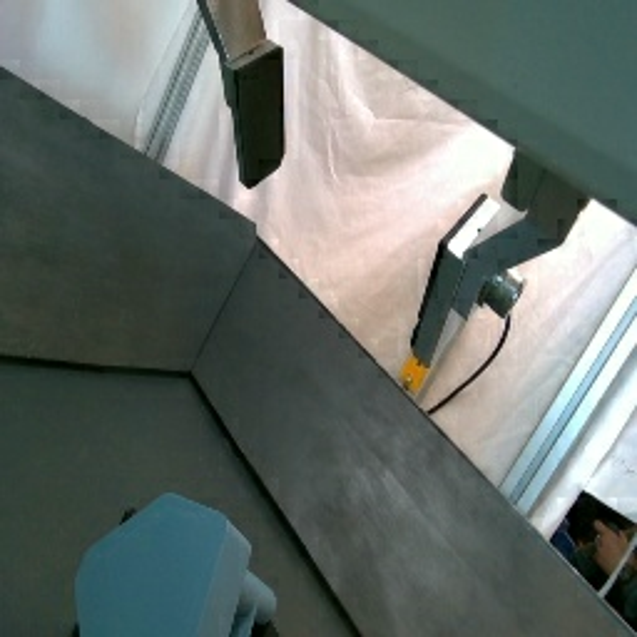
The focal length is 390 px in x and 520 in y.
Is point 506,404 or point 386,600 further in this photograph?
point 506,404

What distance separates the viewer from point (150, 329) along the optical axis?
1.568 ft

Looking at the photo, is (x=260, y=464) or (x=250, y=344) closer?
(x=260, y=464)

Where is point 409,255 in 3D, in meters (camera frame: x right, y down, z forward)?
(0.157, -0.079, 0.622)

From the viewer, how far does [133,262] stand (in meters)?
0.464

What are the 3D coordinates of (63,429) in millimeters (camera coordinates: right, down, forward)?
(-218, 72, 341)

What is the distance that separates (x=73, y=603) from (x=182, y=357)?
0.287 meters

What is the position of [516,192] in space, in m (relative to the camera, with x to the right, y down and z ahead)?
(0.050, -0.023, 0.094)

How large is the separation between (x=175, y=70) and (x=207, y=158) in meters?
0.202

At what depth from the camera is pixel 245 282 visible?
0.608 m

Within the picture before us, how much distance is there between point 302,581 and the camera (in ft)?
1.285

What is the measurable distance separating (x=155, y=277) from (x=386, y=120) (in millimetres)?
469

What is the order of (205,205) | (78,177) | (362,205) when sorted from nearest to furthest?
(78,177) → (205,205) → (362,205)

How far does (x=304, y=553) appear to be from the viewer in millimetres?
419

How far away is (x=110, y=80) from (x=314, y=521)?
87.8cm

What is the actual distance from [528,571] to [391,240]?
395mm

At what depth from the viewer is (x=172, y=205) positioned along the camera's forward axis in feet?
1.708

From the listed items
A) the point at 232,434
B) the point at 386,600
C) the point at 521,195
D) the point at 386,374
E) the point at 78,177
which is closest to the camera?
the point at 521,195

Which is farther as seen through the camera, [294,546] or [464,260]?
[294,546]

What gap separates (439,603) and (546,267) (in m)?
0.366

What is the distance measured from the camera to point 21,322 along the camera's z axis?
14.16 inches

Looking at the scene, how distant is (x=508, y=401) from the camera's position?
541 millimetres

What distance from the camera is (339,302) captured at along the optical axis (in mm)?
676
